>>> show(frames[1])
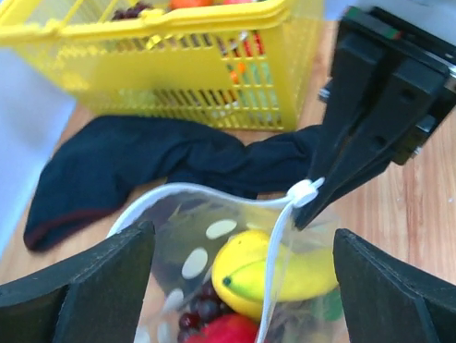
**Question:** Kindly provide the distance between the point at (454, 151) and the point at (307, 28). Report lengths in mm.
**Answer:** 264 mm

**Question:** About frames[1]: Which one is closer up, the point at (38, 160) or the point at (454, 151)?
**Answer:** the point at (454, 151)

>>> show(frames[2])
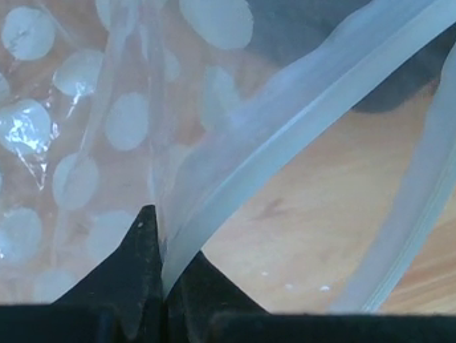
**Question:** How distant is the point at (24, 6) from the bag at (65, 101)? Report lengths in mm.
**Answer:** 59 mm

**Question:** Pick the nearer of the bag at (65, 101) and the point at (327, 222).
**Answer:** the bag at (65, 101)

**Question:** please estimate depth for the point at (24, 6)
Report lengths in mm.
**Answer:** 280 mm

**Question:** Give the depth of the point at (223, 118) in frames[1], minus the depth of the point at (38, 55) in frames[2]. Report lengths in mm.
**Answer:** 282 mm

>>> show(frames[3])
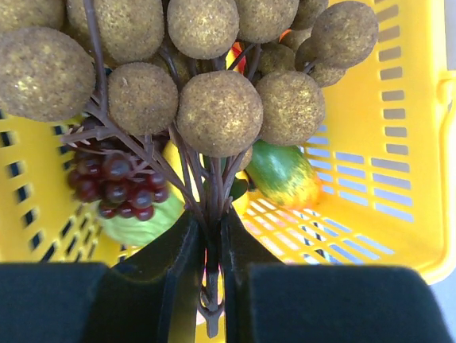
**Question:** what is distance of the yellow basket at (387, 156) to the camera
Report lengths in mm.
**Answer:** 284 mm

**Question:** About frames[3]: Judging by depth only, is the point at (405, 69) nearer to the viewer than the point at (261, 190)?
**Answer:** yep

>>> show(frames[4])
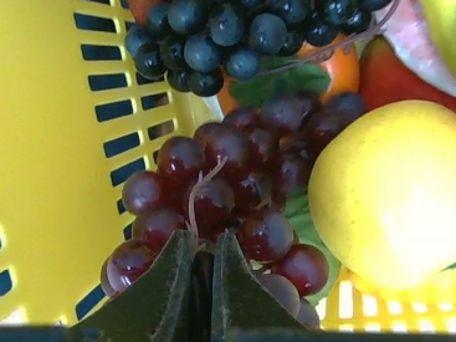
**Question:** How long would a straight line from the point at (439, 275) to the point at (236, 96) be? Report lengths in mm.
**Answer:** 144 mm

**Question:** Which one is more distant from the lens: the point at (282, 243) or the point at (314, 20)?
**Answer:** the point at (314, 20)

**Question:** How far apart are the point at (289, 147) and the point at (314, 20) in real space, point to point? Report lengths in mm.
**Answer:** 63 mm

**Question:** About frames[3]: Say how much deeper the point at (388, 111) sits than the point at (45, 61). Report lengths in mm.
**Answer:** 201 mm

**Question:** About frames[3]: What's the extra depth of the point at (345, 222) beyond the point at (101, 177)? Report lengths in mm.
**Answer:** 71 mm

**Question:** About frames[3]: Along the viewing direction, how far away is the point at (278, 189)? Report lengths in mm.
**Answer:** 349 mm

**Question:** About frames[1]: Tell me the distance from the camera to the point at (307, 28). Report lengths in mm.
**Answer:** 521 mm

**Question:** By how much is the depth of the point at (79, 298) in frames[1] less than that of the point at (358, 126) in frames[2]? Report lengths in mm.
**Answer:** 278 mm

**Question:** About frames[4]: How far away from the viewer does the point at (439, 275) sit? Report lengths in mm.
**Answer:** 254 mm

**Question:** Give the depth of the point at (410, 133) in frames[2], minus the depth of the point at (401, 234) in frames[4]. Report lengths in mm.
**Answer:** 185 mm

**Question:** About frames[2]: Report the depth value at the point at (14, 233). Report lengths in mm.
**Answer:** 297 mm

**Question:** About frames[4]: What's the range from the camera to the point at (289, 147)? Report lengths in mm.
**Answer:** 223 mm

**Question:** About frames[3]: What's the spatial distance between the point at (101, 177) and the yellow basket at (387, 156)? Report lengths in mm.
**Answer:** 254 mm

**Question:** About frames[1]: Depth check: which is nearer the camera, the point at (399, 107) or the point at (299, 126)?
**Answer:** the point at (399, 107)

